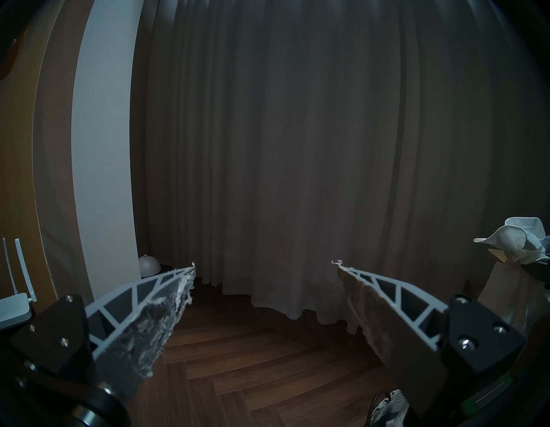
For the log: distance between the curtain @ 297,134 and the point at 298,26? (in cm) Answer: 60.9 cm.
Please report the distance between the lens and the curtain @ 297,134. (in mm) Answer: 1087 mm.
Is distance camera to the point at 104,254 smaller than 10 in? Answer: No.
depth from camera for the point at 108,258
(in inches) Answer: 25.8 in.
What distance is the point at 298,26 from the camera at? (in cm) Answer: 99.7 cm.
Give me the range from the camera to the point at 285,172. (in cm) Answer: 114.2 cm.
